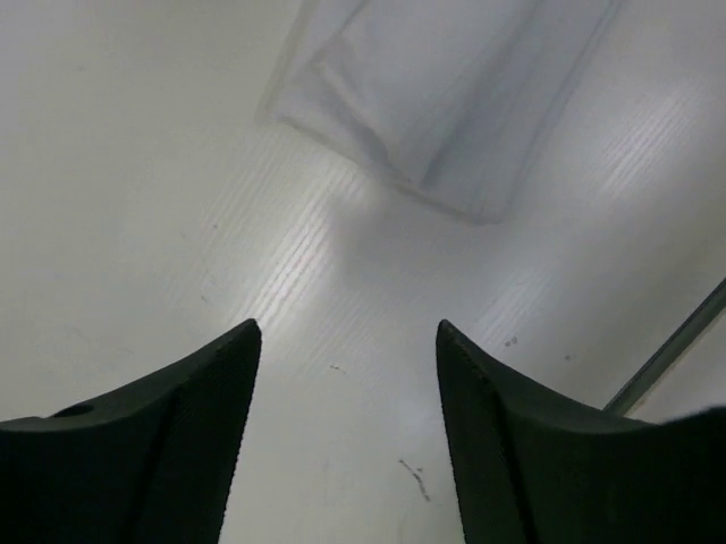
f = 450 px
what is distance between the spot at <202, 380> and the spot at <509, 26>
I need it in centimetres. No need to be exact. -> About 26 centimetres apart.
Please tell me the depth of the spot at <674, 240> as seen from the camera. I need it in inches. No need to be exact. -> It's 11 inches away.
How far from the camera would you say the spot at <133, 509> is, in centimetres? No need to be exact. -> About 7 centimetres from the camera.
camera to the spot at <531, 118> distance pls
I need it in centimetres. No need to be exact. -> 27 centimetres.
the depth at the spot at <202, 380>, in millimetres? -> 97 millimetres or so.
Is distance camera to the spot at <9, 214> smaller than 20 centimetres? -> nope
